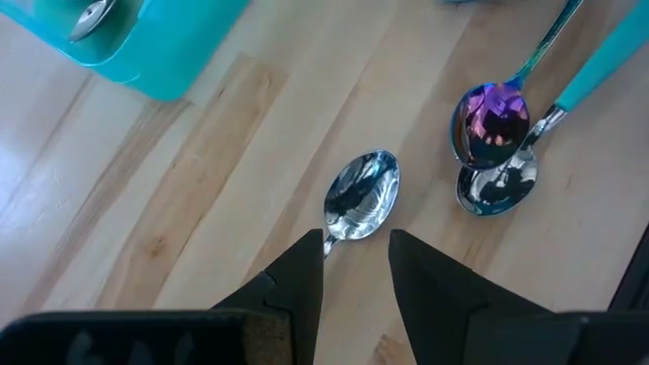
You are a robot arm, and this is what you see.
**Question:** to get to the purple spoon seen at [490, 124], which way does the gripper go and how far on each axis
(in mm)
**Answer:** Right: 79 mm; up: 26 mm; forward: 84 mm.

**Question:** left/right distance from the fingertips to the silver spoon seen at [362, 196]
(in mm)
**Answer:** Right: 11 mm.

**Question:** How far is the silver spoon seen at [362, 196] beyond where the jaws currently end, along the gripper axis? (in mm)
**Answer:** Approx. 87 mm.

